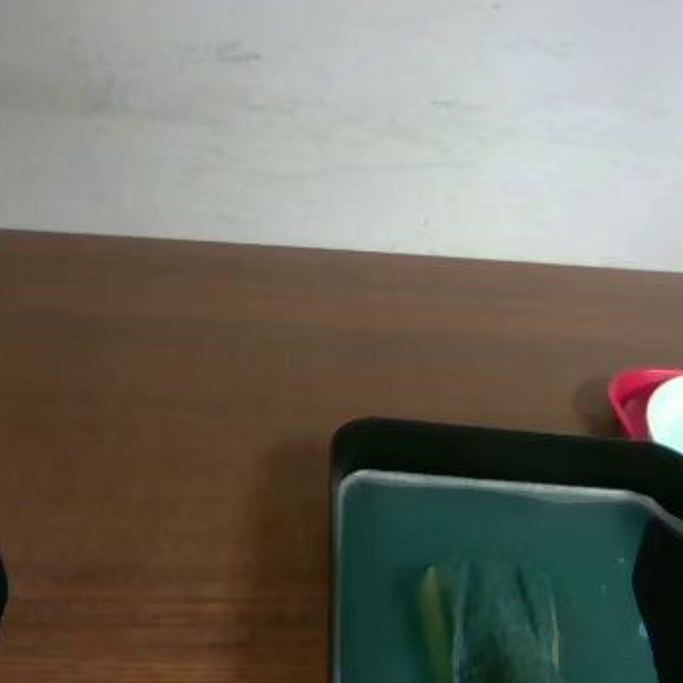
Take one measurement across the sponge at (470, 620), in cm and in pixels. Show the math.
Physical size ≈ 5.9 cm
Opposite edges: (420, 620), (557, 620)
Size in pixels = 557 - 420 = 137 px
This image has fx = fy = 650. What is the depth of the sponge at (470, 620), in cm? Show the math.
Depth = focal length · physical size / size in pixels = 650 · 5.9 / 137 = 28.0 cm
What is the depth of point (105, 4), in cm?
51.5
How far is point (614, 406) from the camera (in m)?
0.414
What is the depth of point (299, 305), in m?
0.523
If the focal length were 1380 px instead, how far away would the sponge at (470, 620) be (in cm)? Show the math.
Depth = focal length · physical size / size in pixels = 1380 · 5.9 / 137 = 59.4 cm
